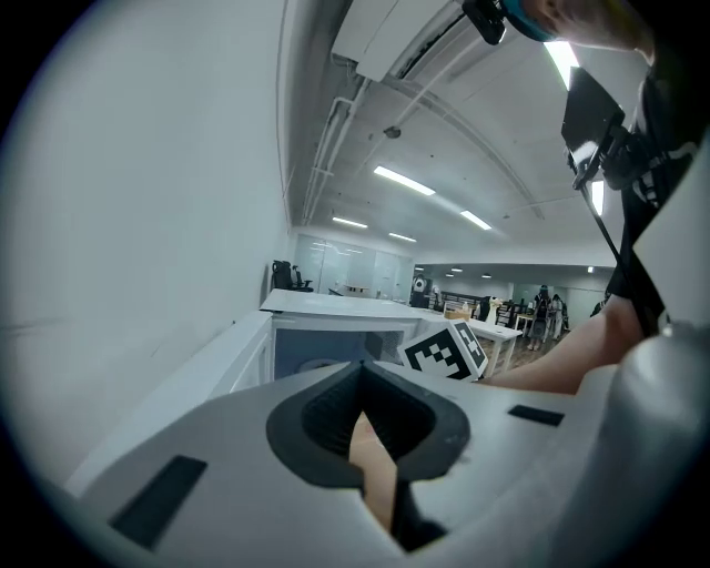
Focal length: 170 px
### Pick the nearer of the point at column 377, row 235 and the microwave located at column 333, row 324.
the microwave located at column 333, row 324

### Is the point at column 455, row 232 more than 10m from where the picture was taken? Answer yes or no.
no

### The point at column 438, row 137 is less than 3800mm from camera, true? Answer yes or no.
yes

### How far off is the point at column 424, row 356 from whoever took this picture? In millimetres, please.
approximately 152mm

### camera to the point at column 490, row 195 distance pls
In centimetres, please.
approximately 314.1cm

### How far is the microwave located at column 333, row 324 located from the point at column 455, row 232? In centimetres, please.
approximately 598.6cm

